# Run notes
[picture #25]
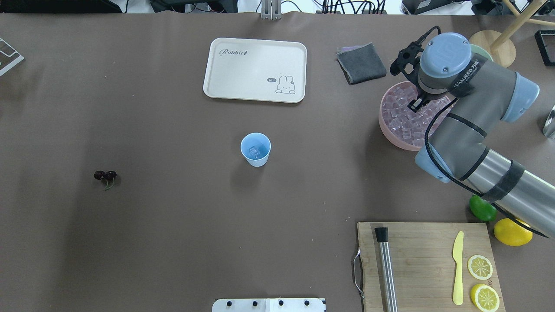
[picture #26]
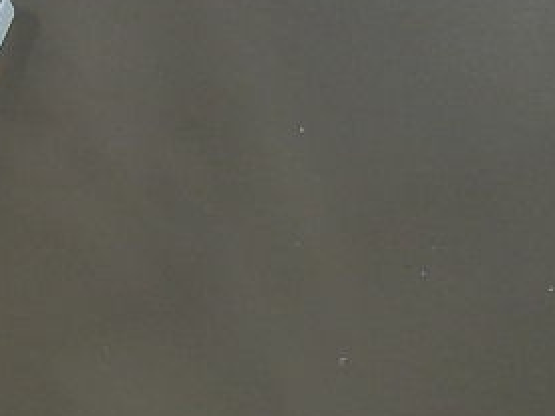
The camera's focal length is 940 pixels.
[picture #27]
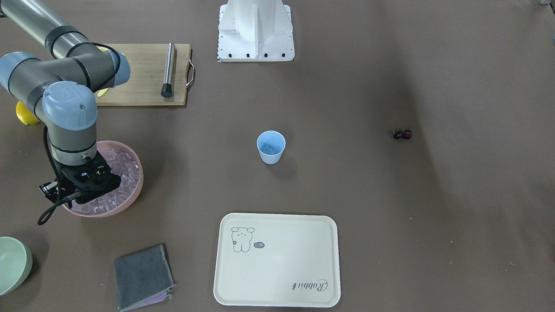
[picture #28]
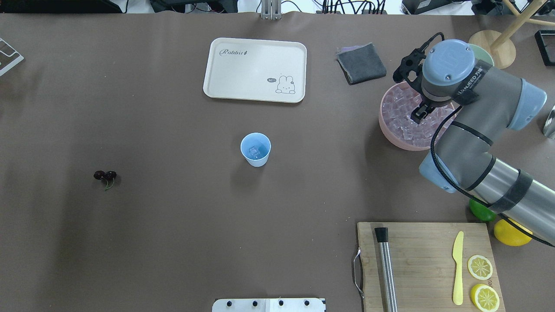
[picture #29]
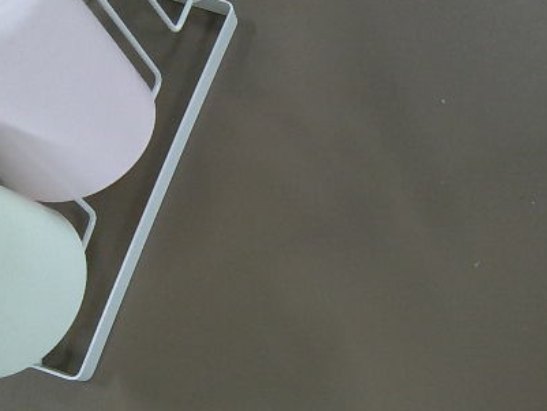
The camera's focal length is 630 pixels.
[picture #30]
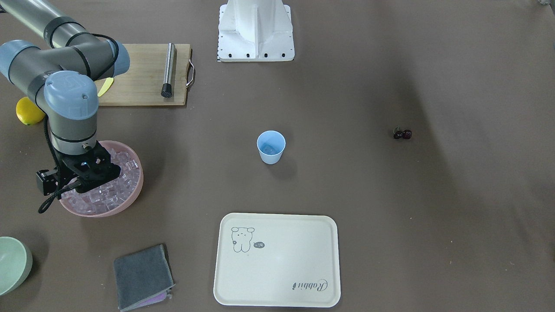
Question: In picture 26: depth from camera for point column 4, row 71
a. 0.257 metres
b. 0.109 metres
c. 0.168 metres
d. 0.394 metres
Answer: d. 0.394 metres

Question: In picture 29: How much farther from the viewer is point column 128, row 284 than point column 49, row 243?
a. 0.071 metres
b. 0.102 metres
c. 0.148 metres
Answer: b. 0.102 metres

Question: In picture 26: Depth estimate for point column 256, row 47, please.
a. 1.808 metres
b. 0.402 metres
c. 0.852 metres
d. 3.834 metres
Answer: b. 0.402 metres

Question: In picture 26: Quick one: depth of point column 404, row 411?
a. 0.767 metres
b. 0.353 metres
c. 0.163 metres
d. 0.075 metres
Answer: b. 0.353 metres

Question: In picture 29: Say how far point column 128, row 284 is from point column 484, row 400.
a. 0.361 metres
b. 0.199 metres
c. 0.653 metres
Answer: b. 0.199 metres

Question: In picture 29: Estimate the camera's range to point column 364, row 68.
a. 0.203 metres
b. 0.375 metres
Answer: b. 0.375 metres

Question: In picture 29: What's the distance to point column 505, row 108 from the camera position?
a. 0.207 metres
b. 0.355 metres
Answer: b. 0.355 metres

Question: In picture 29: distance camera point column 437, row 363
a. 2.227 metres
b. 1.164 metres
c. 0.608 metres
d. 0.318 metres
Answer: d. 0.318 metres

